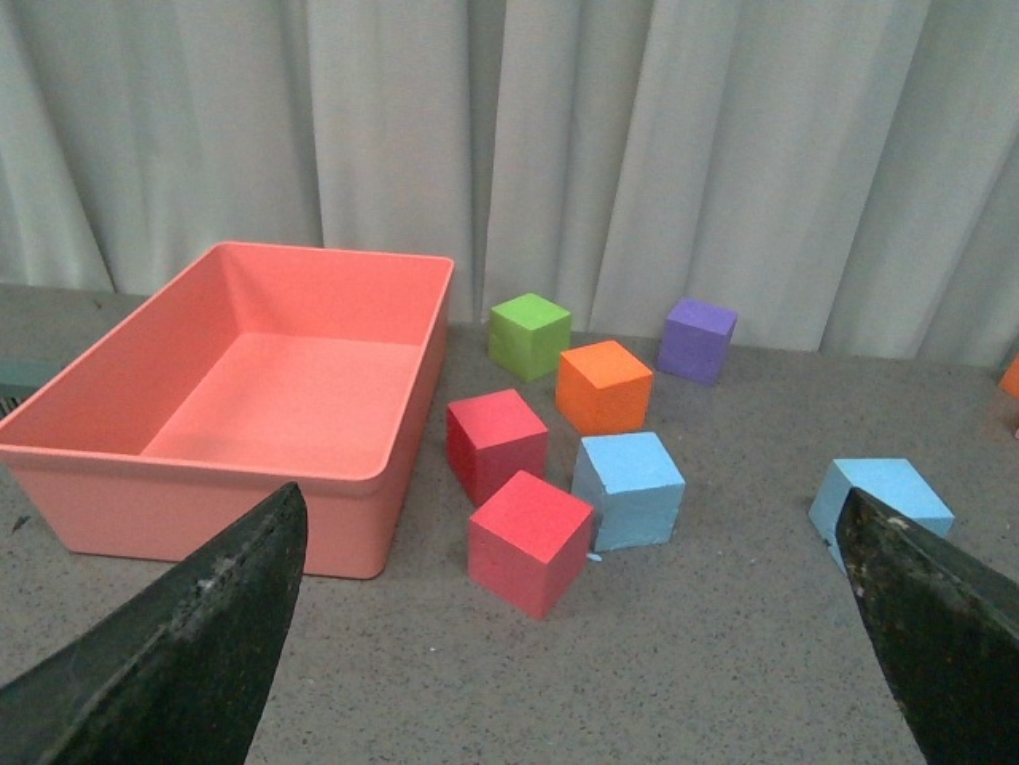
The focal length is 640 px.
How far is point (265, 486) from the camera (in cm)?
37.3
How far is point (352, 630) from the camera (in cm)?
39.9
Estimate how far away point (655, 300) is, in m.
0.718
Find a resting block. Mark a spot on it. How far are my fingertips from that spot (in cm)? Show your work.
Where the fingertips would meet: at (563, 525), depth ≈ 10.2 cm
Resting block: at (628, 477), depth ≈ 44.1 cm
Forward = object depth − fingertip depth = 44.1 − 10.2 = 33.9 cm
Right of the fingertips ≈ 7.4 cm
Down from the fingertips ≈ 3.8 cm
Straight-line distance = √(forward² + right² + down²) = √(33.9² + 7.4² + 3.8²) = 34.9 cm
